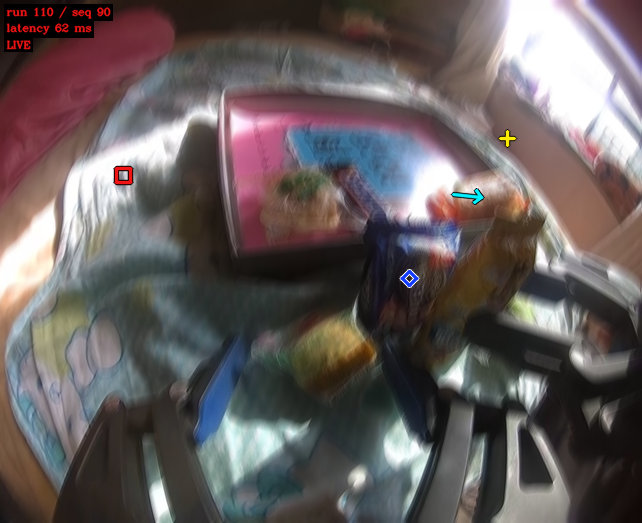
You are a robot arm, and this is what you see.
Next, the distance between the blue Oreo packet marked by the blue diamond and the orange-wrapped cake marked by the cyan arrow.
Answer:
Looks like 13.5 cm.
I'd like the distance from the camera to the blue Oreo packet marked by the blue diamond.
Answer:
I'd say 11.6 cm.
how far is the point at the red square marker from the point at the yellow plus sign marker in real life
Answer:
Somewhere around 191.0 cm.
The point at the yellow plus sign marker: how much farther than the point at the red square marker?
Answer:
Around 93.3 cm, I think.
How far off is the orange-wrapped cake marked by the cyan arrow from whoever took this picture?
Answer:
Maybe 17.5 cm.
